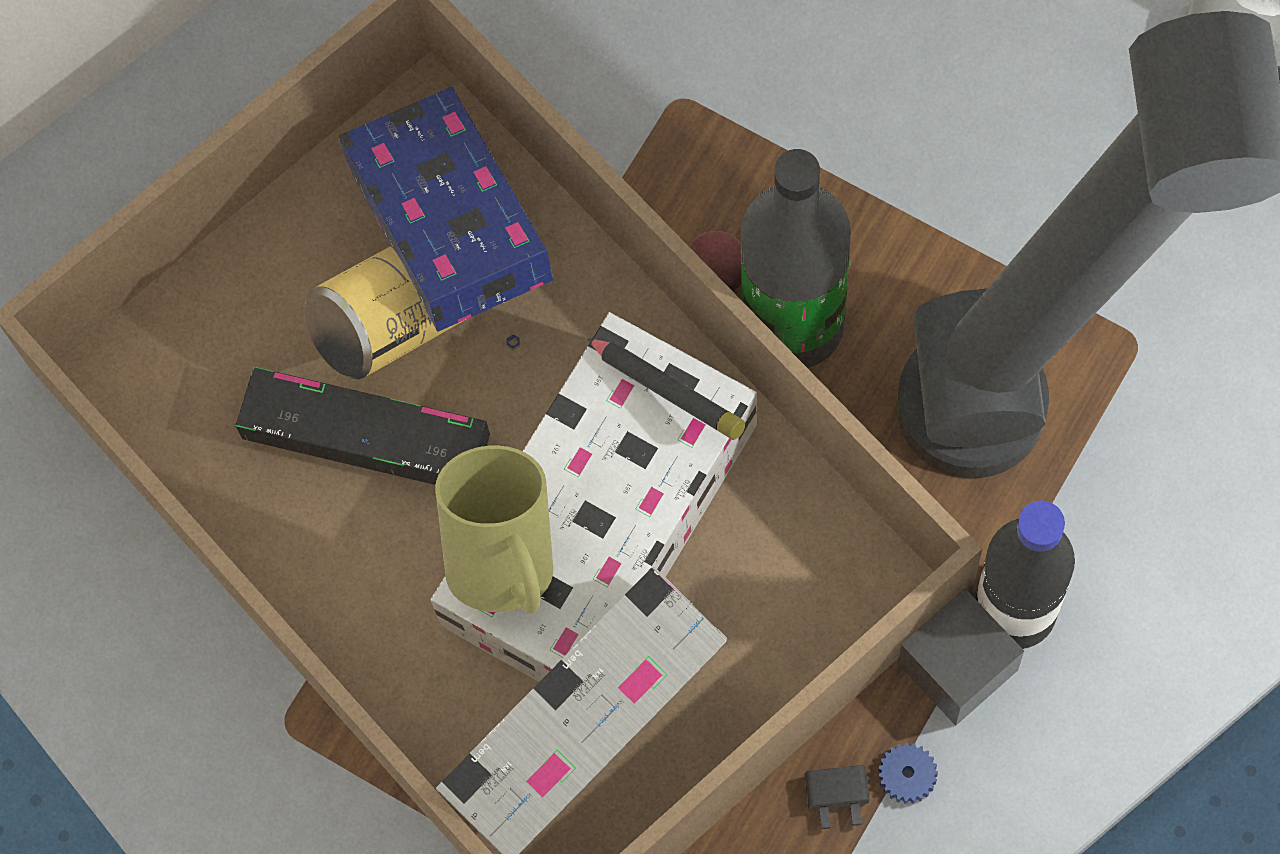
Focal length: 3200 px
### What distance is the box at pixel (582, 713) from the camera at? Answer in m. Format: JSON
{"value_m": 2.15}

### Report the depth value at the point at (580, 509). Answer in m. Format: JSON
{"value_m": 2.26}

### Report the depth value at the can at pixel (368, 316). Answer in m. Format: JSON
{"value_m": 2.28}

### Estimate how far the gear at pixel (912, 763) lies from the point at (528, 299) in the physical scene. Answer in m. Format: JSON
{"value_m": 0.45}

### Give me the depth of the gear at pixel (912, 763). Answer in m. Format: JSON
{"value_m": 2.27}

